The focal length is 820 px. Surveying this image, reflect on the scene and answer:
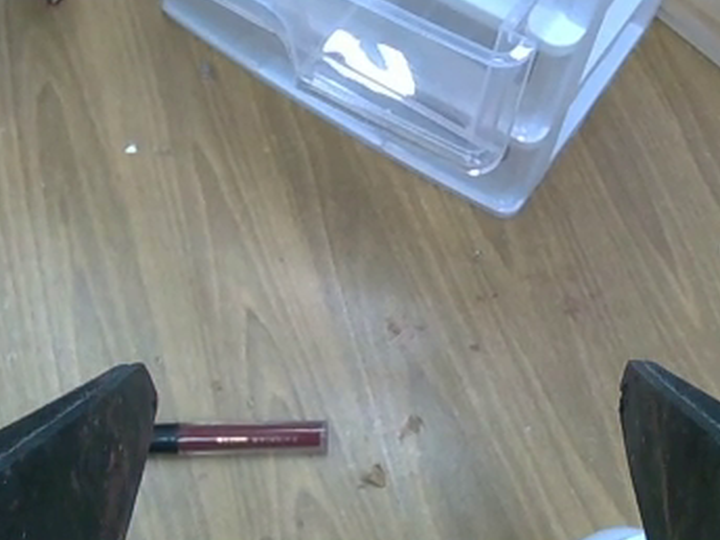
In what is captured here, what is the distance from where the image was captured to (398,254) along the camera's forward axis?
0.41 metres

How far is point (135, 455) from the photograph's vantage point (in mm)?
144

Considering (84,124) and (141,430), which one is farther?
(84,124)

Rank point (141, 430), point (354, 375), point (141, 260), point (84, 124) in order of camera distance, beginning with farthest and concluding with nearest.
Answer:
point (84, 124), point (141, 260), point (354, 375), point (141, 430)

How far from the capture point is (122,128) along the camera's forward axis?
445 mm

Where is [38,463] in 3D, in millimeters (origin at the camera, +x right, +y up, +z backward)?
(-41, -25, -108)

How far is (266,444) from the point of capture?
14.58 inches

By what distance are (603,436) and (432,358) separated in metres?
0.09

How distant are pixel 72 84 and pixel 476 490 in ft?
0.99

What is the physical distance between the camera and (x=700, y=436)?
10.5cm

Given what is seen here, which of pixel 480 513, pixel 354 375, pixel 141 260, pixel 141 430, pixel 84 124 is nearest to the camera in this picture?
pixel 141 430

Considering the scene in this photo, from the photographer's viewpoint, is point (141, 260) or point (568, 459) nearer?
point (568, 459)

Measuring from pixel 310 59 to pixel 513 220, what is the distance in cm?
18.5

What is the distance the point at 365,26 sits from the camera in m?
0.24

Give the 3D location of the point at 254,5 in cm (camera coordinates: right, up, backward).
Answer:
(-3.4, 8.6, -26.9)

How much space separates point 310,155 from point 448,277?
0.10 meters

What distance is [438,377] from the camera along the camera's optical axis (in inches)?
15.28

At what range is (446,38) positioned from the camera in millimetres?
225

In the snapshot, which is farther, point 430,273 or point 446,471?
point 430,273

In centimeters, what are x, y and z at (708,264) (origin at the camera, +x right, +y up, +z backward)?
(17.9, 0.3, -41.1)

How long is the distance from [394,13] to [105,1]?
30.8 centimetres

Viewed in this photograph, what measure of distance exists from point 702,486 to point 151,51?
0.42 metres

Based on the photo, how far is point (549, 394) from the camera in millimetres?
384
